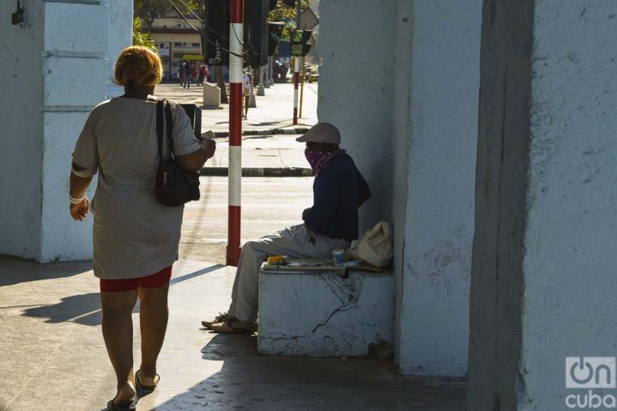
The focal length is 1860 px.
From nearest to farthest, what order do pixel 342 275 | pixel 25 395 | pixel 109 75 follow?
1. pixel 25 395
2. pixel 342 275
3. pixel 109 75

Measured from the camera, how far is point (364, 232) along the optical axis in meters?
12.7

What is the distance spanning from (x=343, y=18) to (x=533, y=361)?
775 cm

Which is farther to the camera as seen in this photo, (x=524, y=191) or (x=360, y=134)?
(x=360, y=134)

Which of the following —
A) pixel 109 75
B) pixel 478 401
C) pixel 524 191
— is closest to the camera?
pixel 524 191

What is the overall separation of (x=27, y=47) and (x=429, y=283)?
21.9 feet

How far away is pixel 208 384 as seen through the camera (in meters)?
10.1

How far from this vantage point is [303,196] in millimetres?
27481

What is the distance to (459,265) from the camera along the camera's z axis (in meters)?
10.4

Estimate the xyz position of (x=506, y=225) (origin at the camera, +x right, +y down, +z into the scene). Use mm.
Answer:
(533, 53, 5008)

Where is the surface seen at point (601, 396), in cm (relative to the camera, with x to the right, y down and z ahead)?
(75, 49, 476)

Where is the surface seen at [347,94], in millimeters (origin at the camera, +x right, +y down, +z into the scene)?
(257, -737, 12388)

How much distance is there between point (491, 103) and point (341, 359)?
5.92m

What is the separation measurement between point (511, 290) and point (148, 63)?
4449 mm

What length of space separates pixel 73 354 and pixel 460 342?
2287mm

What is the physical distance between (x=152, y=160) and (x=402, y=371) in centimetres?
240

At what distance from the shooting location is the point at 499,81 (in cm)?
524

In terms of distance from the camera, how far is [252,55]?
55.9 feet

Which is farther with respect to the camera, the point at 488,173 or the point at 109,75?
the point at 109,75

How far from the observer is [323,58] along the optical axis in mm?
12514

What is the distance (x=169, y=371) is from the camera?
1058 cm

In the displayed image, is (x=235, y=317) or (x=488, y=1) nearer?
(x=488, y=1)

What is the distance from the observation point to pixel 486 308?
17.7 feet
